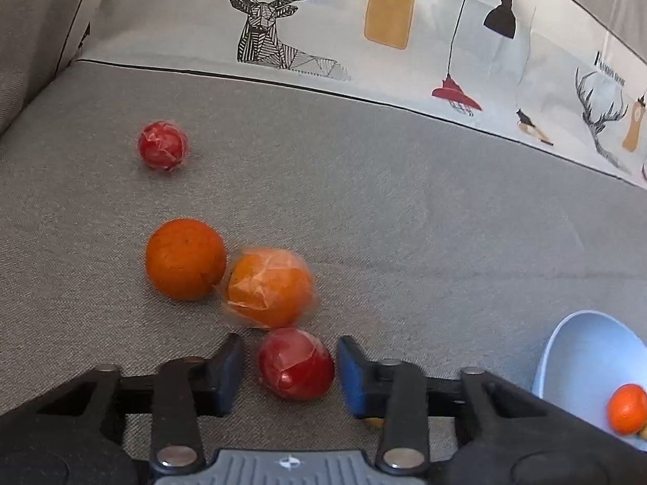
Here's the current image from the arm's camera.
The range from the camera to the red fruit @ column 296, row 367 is 6 in.
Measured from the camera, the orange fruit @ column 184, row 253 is 6 in away.
